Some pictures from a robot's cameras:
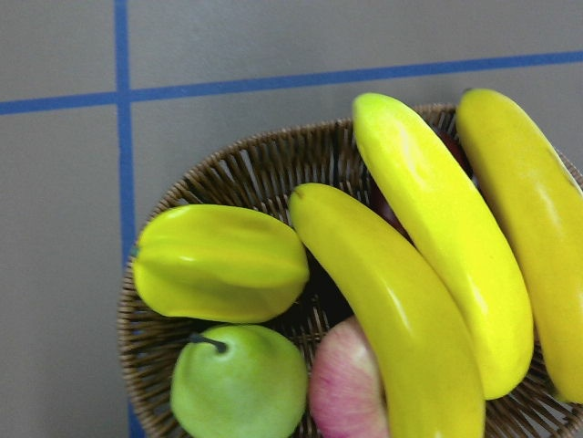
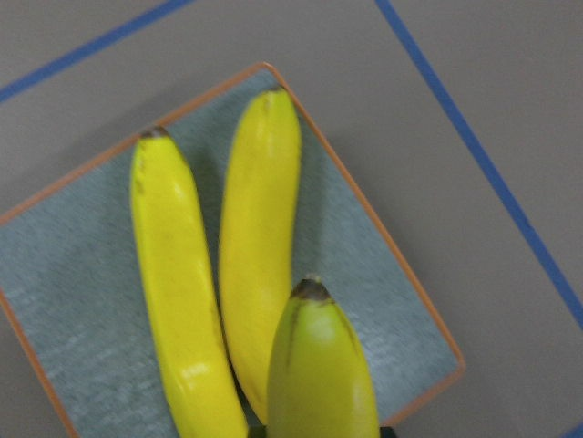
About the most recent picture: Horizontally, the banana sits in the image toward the left.
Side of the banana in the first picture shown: right.
